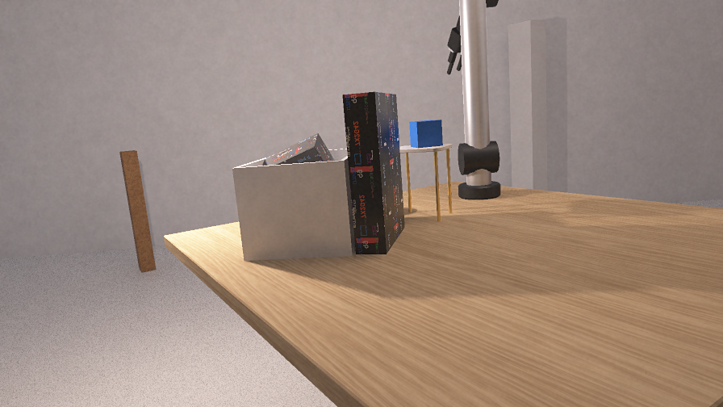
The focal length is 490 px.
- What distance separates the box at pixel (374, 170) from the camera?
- Approximately 831 mm.
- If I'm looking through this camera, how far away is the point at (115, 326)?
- Approximately 2307 mm.
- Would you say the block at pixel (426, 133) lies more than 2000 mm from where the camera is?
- No.
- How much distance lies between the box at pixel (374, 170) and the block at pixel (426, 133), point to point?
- Approximately 285 mm.
